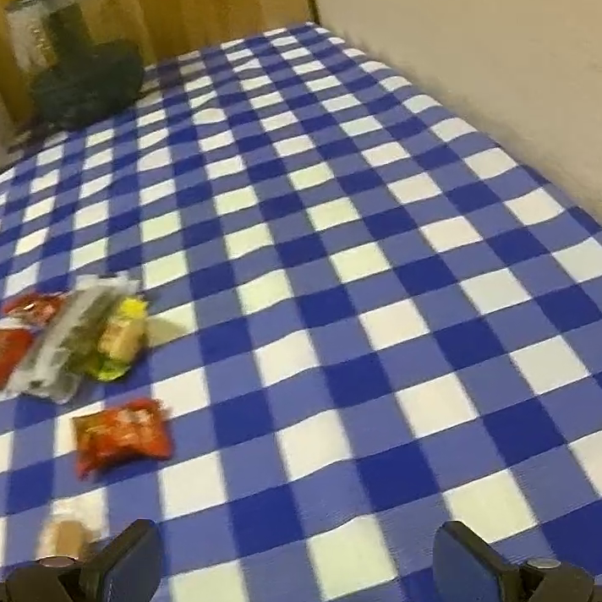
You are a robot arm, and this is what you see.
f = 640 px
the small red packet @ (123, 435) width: 2.6 centimetres.
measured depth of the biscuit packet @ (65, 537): 25.1 centimetres.
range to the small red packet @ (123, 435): 27.6 centimetres.
